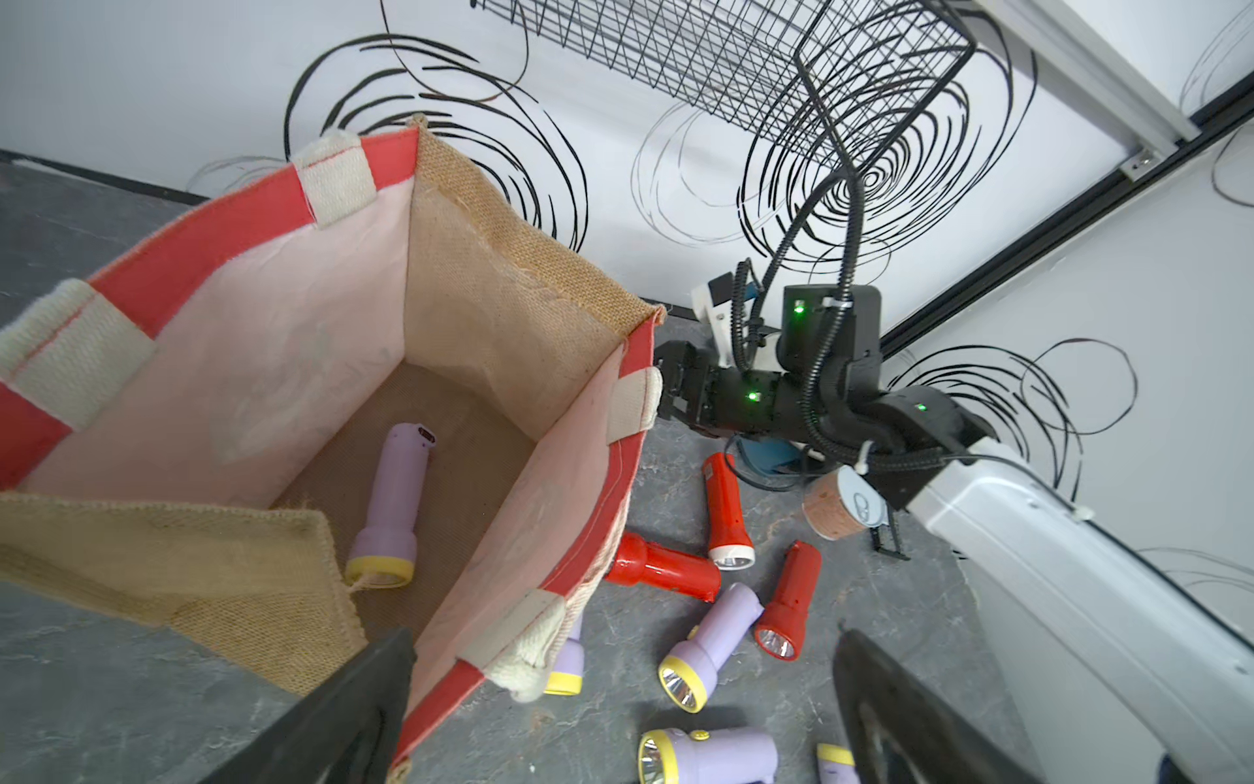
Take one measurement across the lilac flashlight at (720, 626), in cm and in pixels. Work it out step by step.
Physical size: about 12.1 cm
Endpoints: (672, 699), (747, 587)
Size in pixels = sqrt((747 - 672)^2 + (699 - 587)^2) = 135 px
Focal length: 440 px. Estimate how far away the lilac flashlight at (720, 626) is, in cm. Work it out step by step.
Depth = focal length * physical size / size in pixels = 440 * 12.1 / 135 = 39.4 cm
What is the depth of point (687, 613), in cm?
44.2
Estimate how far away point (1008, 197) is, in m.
0.580
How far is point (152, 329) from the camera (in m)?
0.178
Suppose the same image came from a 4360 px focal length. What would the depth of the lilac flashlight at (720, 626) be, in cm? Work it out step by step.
Depth = focal length * physical size / size in pixels = 4360 * 12.1 / 135 = 390.8 cm
